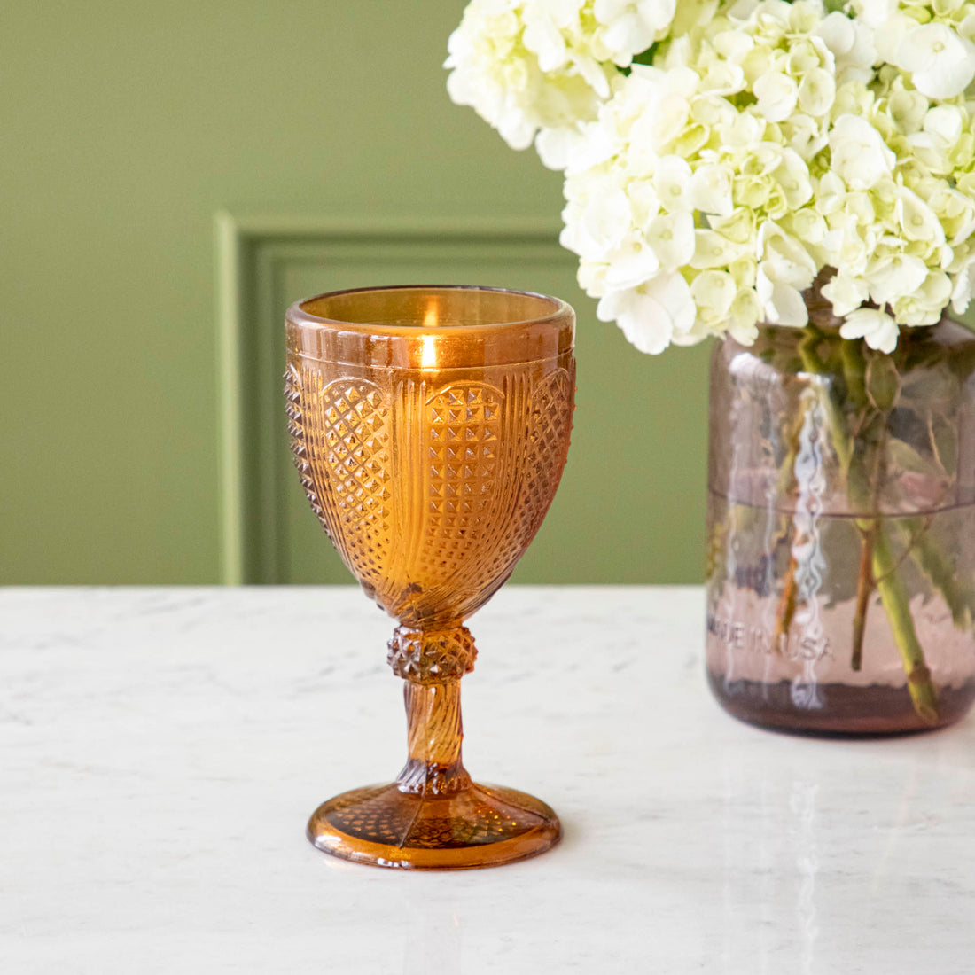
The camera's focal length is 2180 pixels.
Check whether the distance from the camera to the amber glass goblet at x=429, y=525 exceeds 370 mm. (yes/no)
Yes.

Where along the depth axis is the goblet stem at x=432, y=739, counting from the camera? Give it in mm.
About 648 mm.

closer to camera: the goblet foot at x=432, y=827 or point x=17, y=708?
The goblet foot at x=432, y=827.

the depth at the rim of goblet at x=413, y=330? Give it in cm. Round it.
About 59 cm.

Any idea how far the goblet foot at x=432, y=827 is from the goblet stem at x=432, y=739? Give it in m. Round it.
About 0.03 m.

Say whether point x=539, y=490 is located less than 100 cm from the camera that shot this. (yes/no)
Yes.

